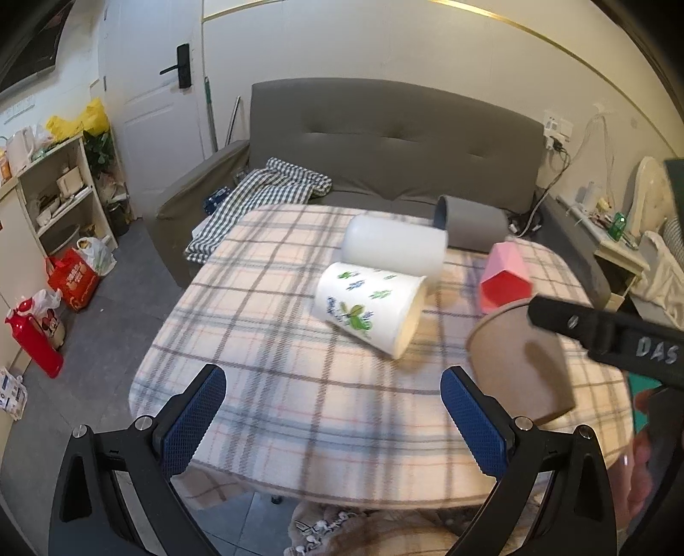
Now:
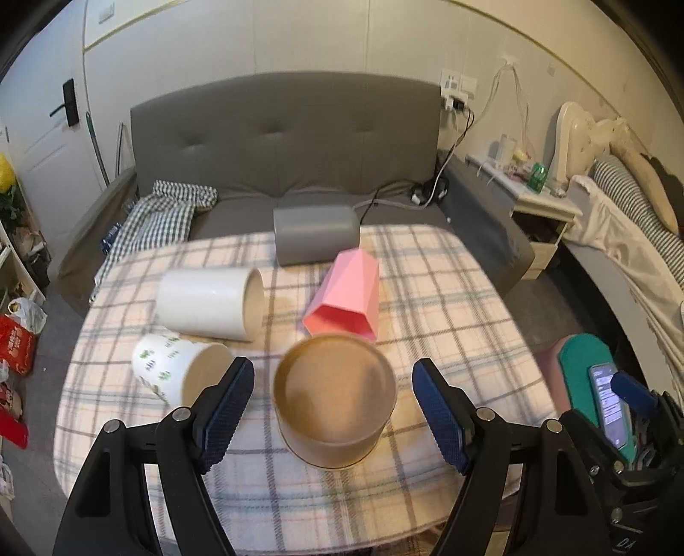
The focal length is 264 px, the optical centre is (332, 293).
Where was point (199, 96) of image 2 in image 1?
[328, 88]
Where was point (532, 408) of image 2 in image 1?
[617, 400]
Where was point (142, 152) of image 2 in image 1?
[260, 128]
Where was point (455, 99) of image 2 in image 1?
[555, 140]
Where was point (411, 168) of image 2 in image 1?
[512, 198]
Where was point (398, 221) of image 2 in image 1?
hidden
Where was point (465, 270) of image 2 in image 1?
[572, 285]
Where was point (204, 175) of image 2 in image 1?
[322, 163]
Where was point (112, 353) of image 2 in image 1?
[257, 283]
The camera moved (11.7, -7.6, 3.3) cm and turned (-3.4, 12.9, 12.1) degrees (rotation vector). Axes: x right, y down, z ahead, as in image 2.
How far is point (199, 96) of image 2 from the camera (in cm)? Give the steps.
Match in image 1: (328, 88)
Lens distortion: too large to triangulate
Depth ≈ 61.4 cm
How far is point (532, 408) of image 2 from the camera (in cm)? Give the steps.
Match in image 1: (617, 400)
Lens distortion: too large to triangulate
Depth ≈ 20.3 cm
